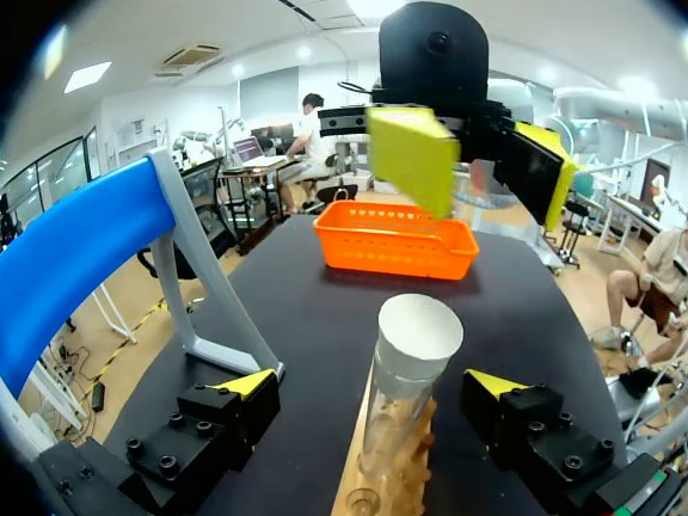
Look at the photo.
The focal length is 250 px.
The photo places the surface at <583, 320> at a depth of 4 feet.
The photo places the surface at <189, 114> at a depth of 13 feet.
The photo places the surface at <301, 98> at a depth of 15 feet.
The photo places the surface at <197, 169> at a depth of 3 feet.
The photo places the surface at <253, 77> at a depth of 15 feet.
The surface at <583, 320> lies at a distance from the surface at <253, 77> of about 23 feet.
